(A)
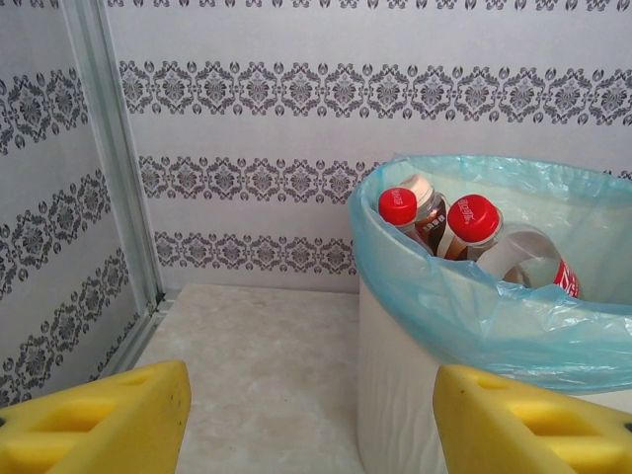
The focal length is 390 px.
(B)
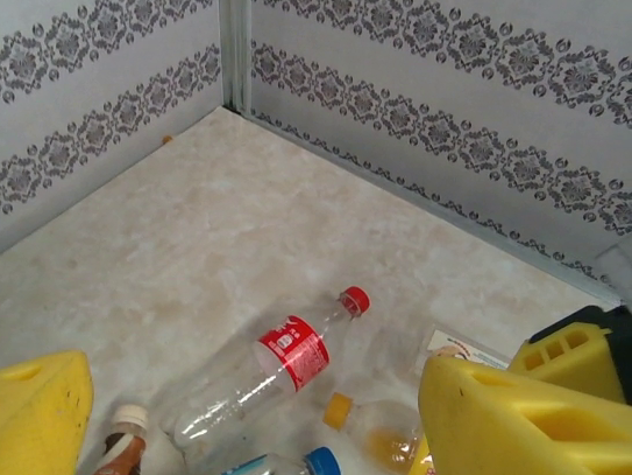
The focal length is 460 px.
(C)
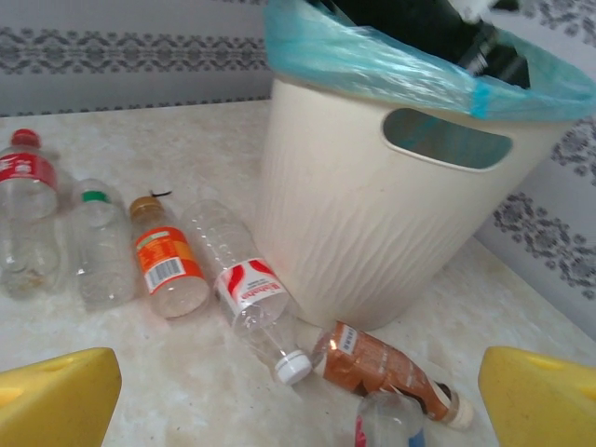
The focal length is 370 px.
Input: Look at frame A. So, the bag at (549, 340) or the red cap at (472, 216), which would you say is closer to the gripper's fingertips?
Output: bag
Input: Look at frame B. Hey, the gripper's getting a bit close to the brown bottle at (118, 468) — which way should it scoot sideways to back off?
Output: right
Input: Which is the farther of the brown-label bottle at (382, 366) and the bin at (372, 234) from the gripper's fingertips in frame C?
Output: brown-label bottle
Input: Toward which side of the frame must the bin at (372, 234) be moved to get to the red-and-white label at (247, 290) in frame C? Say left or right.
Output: left
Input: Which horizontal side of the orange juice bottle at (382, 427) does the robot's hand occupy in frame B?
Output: left
